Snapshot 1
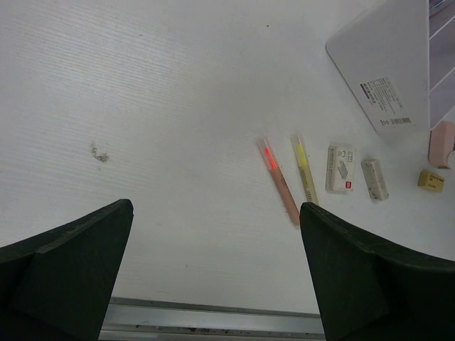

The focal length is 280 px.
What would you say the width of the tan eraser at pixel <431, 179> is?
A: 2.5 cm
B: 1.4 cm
A
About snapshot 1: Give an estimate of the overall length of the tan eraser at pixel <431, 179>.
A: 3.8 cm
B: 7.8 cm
A
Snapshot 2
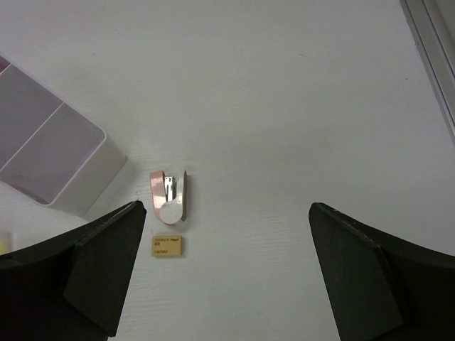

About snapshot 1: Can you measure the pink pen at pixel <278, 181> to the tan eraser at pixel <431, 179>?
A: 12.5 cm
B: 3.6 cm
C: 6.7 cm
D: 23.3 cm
D
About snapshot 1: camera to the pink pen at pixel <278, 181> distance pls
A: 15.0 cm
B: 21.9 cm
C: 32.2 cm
C
